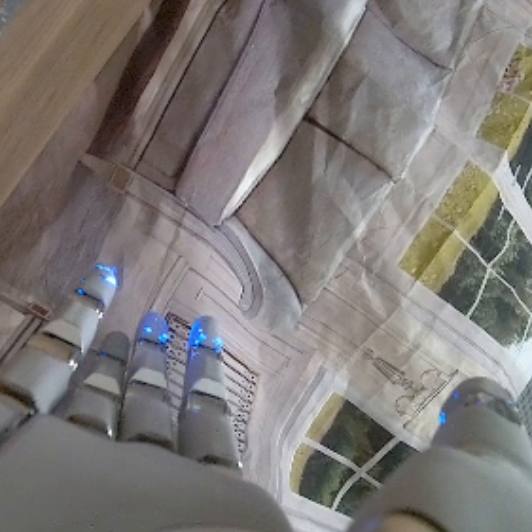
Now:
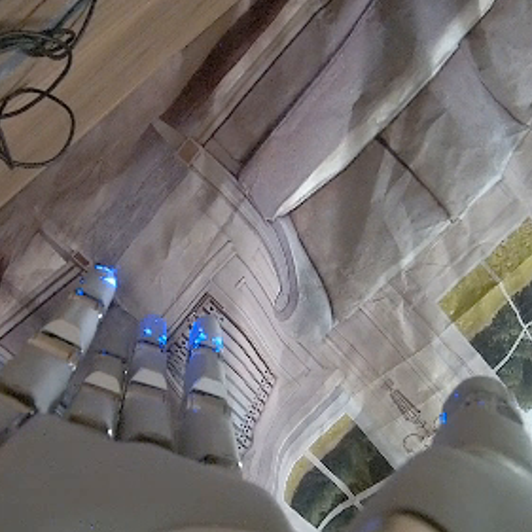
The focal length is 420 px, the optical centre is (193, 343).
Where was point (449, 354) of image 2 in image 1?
[420, 312]
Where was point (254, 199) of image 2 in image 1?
[196, 209]
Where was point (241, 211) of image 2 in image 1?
[185, 224]
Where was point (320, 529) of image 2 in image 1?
[333, 507]
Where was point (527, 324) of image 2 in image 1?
[490, 263]
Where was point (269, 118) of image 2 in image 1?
[193, 126]
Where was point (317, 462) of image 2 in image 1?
[316, 445]
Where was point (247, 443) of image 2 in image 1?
[241, 447]
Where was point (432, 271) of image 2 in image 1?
[386, 235]
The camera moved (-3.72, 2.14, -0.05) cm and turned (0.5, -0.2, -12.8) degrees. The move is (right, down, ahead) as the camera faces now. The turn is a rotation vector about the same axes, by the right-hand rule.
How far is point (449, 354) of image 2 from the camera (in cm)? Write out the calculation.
In image 1: (420, 312)
Lens distortion: small
With the camera's turn undone = (420, 312) rotated by (-0.5, 0.2, 12.8) degrees = (423, 367)
Disparity in x = 423 - 449 = -26 px
Pixels from centre = 423 - 193 = 230 px
Depth = (focal length × move right - pixels from centre × move ahead) / disparity = (420 × (-3.72) - 230 × (-0.05)) / (-26) = (-1562.4 - (-11.5)) / (-26) = -1550.9 / (-26) = 59.7 cm
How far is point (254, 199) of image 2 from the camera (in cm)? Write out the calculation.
In image 1: (196, 209)
Lens distortion: small, but non-square pixels can throw off triangulation
Depth ≈ 52.1 cm
